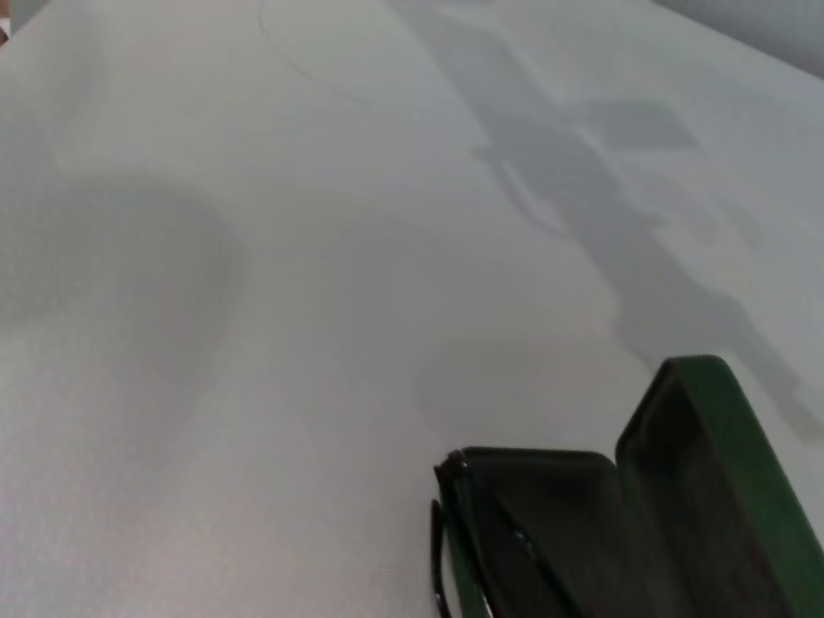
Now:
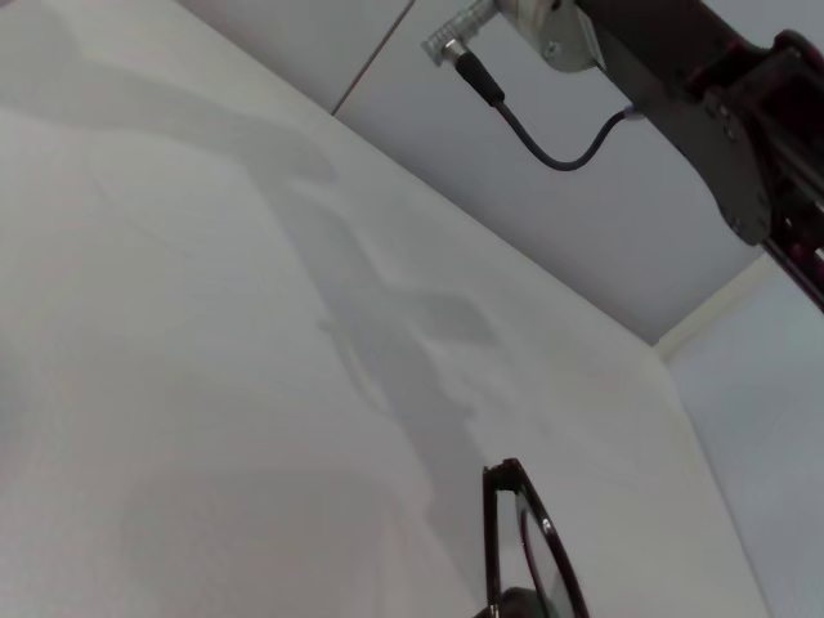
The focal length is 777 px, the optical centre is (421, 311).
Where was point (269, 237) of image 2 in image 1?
[424, 73]
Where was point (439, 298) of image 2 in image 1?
[615, 108]
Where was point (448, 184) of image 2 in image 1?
out of view
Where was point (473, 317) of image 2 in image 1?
[656, 123]
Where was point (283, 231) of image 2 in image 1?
[438, 64]
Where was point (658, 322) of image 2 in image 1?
out of view
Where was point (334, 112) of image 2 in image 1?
out of view
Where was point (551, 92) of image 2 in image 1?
out of view
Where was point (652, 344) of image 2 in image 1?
out of view
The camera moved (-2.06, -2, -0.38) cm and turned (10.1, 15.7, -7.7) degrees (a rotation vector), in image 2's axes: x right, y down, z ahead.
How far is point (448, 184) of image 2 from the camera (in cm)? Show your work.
Match in image 1: out of view, so can't triangulate
Estimated depth ≈ 64.7 cm
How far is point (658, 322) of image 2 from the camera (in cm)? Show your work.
Match in image 1: out of view, so can't triangulate
Estimated depth ≈ 72.2 cm
